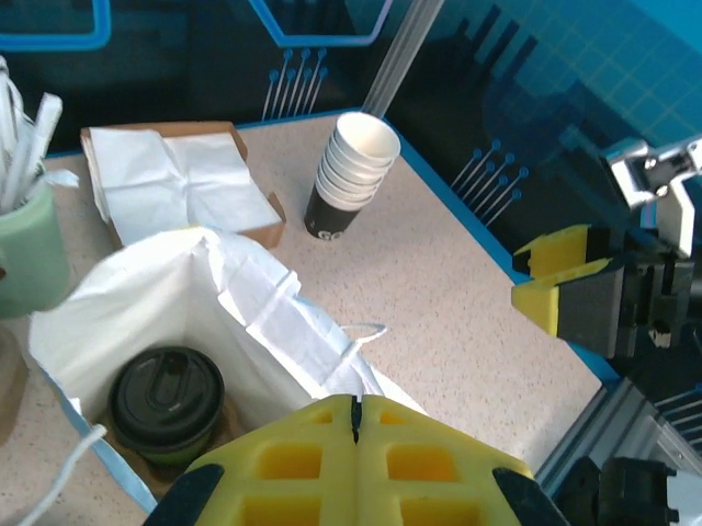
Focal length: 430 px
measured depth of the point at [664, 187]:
26.0 centimetres.
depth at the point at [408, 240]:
74.3 centimetres.
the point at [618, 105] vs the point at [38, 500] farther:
The point at [618, 105].
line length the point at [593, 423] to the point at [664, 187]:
52.3 centimetres.
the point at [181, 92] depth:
64.4 centimetres.
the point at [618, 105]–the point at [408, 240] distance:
37.6 centimetres.
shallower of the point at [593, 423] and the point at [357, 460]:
The point at [357, 460].
